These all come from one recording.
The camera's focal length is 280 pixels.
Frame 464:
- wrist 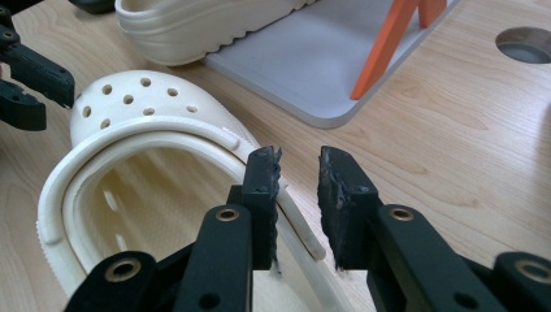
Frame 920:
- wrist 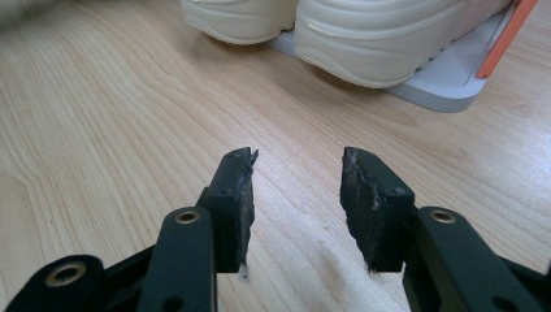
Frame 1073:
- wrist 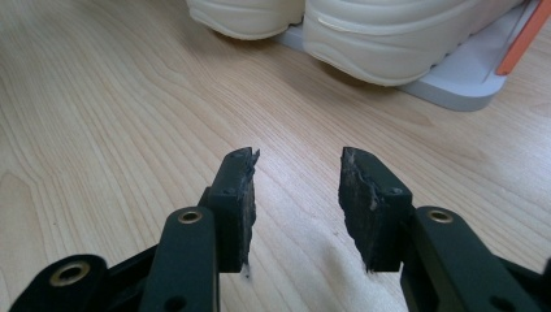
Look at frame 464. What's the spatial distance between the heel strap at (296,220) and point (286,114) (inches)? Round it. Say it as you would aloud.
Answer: Six inches.
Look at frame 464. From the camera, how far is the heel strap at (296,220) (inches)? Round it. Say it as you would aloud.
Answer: Four inches.
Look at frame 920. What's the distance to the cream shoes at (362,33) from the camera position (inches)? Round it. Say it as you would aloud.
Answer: Six inches.
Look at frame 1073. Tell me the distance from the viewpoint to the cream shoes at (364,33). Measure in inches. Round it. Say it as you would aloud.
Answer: Six inches.
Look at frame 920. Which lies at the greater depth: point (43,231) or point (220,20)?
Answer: Point (220,20).
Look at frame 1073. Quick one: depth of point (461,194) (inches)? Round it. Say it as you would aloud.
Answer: Six inches.
